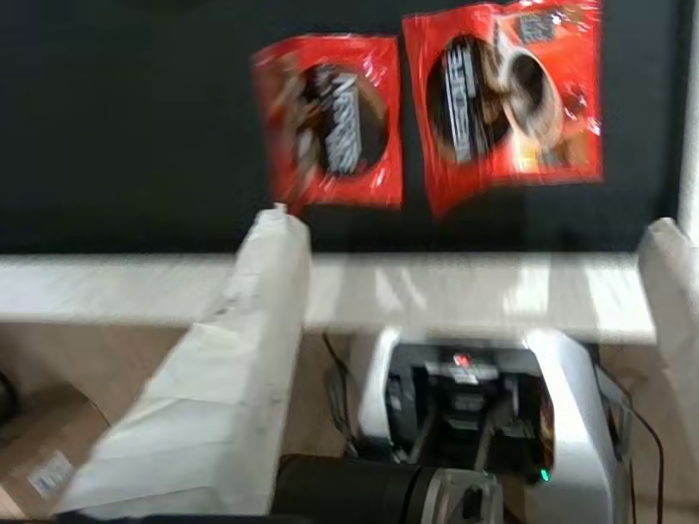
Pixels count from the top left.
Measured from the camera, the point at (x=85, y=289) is 11.7 inches away.
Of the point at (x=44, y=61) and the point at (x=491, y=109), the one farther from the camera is the point at (x=44, y=61).
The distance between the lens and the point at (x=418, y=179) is 8.2 inches.
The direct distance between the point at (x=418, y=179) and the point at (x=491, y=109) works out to 1.5 inches.
